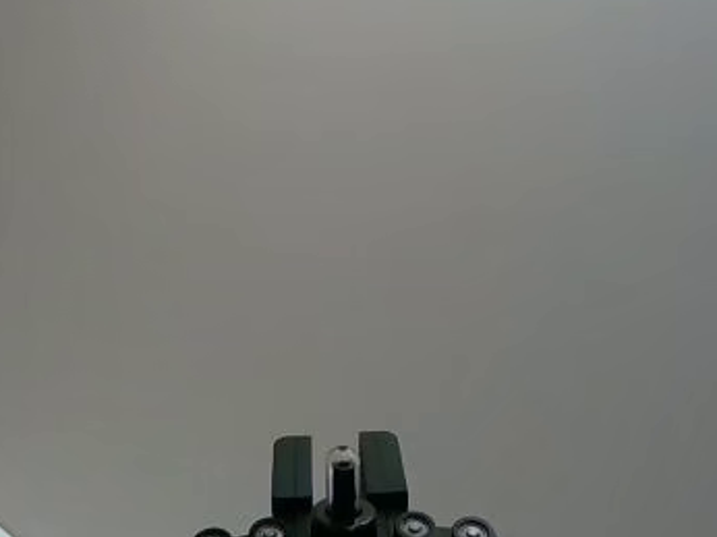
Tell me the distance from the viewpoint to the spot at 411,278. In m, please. Approximately 0.493m.
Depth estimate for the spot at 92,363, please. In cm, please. Approximately 62.4cm.
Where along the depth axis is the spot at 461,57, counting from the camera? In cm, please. Approximately 48.1cm.
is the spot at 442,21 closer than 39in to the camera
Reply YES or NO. YES.
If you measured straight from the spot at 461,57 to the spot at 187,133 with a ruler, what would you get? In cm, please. Approximately 21.6cm.
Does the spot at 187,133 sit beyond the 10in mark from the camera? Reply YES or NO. YES.
